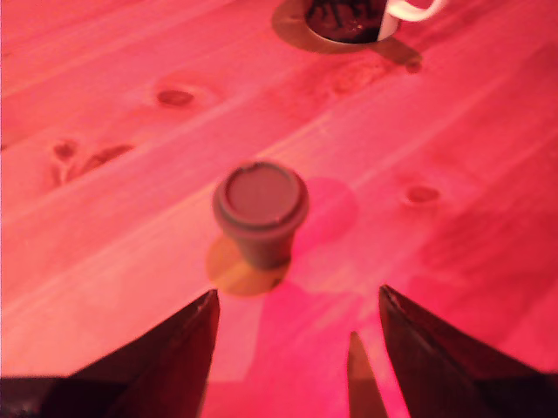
In the real scene, the tiny dark brown coffee capsule at pixel [259, 212] and the tabletop at pixel [174, 97] are separated by fourteen centimetres, point to point.
The distance from the camera to the tabletop at pixel [174, 97] is twenty-four centimetres.
In the depth comparison of the surface at [200, 196] and the tiny dark brown coffee capsule at pixel [259, 212], the closer one is the tiny dark brown coffee capsule at pixel [259, 212].
From the look of it, the surface at [23, 146] is twenty-two centimetres from the camera.
The picture puts the surface at [265, 302] at a depth of sixteen centimetres.
From the camera's viewpoint, the farther of the surface at [280, 259] and the surface at [430, 38] is the surface at [430, 38].
